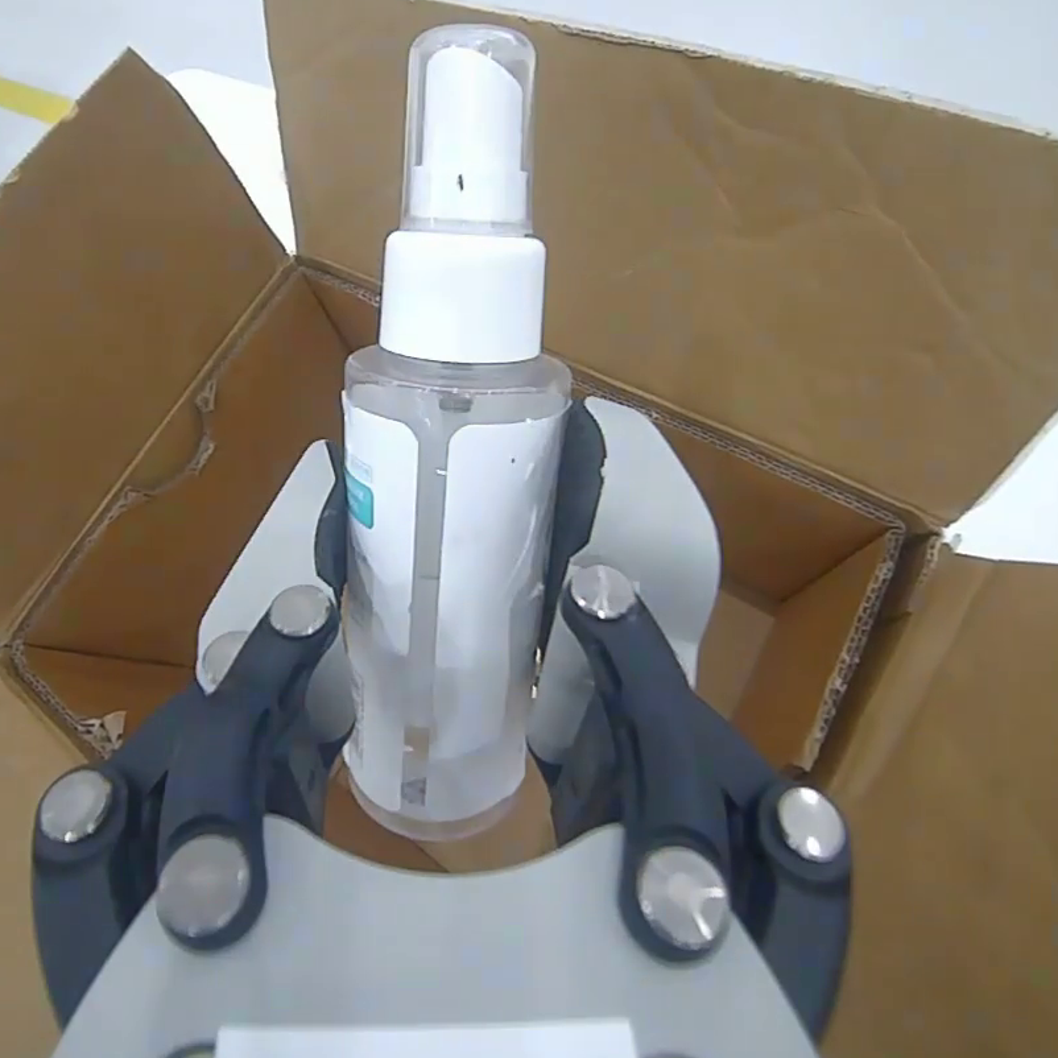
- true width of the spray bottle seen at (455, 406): 3.6 cm
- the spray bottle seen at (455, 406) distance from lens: 9.7 cm
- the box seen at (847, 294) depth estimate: 18.1 cm
